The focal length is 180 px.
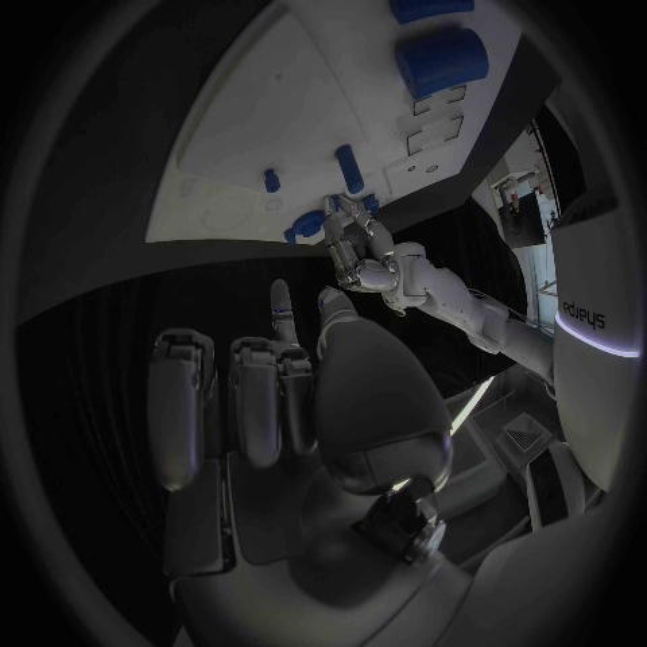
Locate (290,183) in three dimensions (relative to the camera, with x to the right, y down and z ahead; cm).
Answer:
(-3.1, -12.2, 17.6)

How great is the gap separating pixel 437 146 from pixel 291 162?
0.202 m

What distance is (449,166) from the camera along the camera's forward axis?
23.3 cm

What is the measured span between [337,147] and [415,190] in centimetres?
30.2

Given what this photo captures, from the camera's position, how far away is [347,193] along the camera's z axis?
25.6 centimetres

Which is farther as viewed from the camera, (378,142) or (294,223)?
(294,223)

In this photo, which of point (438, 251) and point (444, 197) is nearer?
point (444, 197)

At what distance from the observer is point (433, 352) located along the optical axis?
1233 mm

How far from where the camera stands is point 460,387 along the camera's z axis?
125.3 cm

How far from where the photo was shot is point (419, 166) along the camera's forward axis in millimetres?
215

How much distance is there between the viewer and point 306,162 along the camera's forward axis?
148 millimetres

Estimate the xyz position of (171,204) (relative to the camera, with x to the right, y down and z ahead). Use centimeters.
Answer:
(-13.9, -9.0, 12.4)

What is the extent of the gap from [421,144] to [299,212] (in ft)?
0.619

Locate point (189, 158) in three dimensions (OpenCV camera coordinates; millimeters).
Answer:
(-86, -88, 83)

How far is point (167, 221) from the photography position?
0.141m

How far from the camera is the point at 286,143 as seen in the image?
115 mm

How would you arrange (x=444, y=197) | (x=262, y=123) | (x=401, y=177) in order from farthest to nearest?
1. (x=444, y=197)
2. (x=401, y=177)
3. (x=262, y=123)

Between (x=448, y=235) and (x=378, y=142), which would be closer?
(x=378, y=142)

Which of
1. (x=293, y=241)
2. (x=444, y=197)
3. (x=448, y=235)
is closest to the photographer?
(x=293, y=241)

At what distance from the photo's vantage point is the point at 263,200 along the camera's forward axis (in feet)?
0.646

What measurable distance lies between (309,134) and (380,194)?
228mm

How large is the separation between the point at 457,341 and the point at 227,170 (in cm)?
160.5

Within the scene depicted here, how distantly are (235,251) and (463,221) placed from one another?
4.872ft
